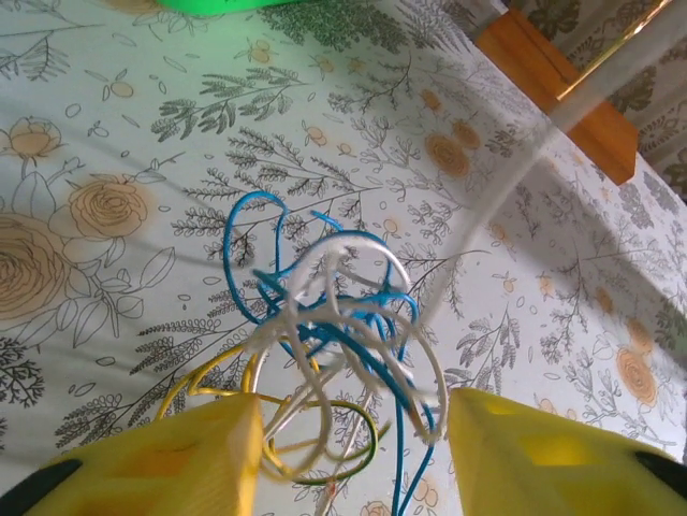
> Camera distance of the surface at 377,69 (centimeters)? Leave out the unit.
30.8
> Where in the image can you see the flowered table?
129,129
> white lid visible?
No.
